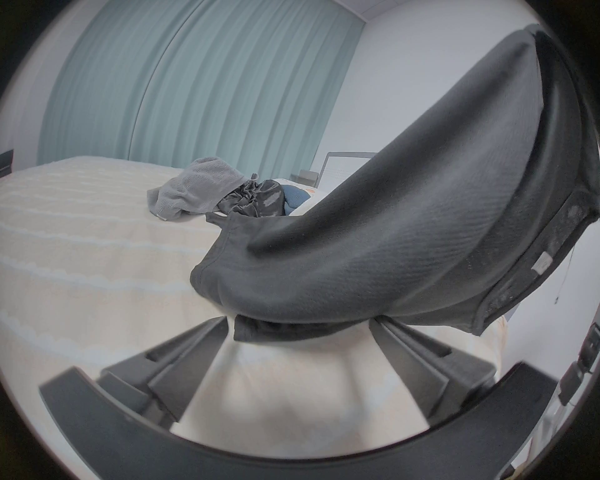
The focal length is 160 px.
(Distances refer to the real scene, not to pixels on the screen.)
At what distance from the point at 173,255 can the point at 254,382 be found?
17.3 cm

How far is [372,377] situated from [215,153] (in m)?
1.569

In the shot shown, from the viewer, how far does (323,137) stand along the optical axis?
57.57 inches

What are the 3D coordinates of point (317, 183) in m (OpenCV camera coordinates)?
(0.157, -0.491, 1.367)

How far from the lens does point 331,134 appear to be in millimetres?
1347

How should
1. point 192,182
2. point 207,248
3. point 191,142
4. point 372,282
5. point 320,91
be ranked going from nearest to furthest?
point 372,282
point 207,248
point 192,182
point 191,142
point 320,91

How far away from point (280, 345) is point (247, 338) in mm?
28

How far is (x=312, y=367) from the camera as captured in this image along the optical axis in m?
0.111

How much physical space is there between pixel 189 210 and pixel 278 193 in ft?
0.733

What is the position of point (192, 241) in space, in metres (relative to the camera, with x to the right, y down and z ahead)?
(-0.161, 0.002, 0.217)

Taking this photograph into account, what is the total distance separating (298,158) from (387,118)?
0.958 metres

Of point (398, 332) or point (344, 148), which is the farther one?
point (344, 148)

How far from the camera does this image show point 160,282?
12.9 cm

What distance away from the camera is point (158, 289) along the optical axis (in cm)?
12.1

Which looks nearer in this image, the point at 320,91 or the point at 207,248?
the point at 207,248

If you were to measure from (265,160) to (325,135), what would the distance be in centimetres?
65.1

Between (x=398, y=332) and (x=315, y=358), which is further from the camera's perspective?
(x=315, y=358)

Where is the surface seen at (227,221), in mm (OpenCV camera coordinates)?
(-133, -34, 286)

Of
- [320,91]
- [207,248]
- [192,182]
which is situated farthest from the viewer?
[320,91]

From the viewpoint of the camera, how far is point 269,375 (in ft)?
0.311

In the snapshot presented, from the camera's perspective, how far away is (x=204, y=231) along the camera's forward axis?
0.847 ft

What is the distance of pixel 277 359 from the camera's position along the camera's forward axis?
0.109m

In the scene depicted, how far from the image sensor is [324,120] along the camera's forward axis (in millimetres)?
1421
